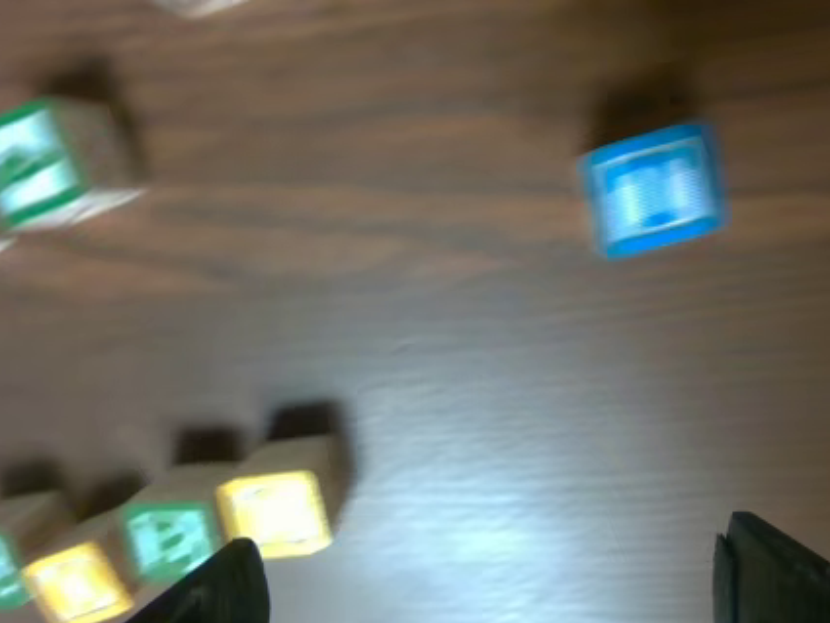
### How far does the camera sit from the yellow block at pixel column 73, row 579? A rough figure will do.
I'd estimate 23 centimeters.

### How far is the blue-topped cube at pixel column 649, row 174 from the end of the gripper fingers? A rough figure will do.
approx 12 centimeters

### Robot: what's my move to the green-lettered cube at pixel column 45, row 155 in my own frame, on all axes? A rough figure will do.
Should be 13 centimeters left, 5 centimeters up and 12 centimeters forward.

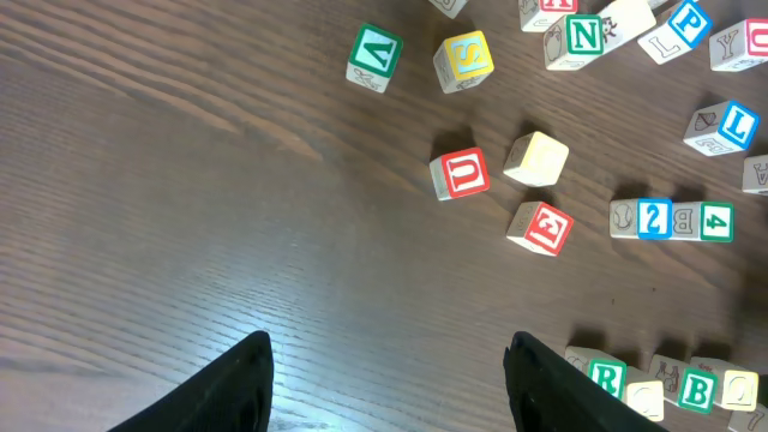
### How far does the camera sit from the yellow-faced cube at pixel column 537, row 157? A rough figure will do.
I'd estimate 27 centimeters.

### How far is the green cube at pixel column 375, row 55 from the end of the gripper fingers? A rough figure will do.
approx 22 centimeters

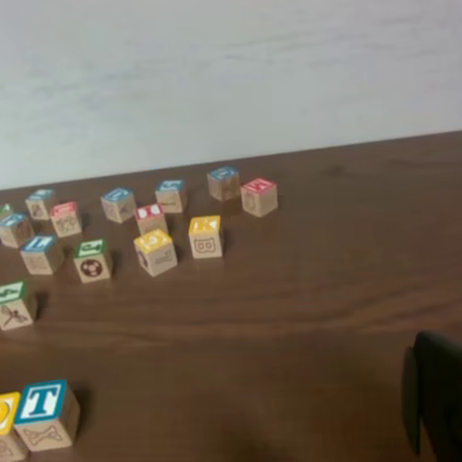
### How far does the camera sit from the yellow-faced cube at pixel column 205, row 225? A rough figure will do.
I'd estimate 41 centimeters.

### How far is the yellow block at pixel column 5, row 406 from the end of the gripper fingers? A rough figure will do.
approx 22 centimeters

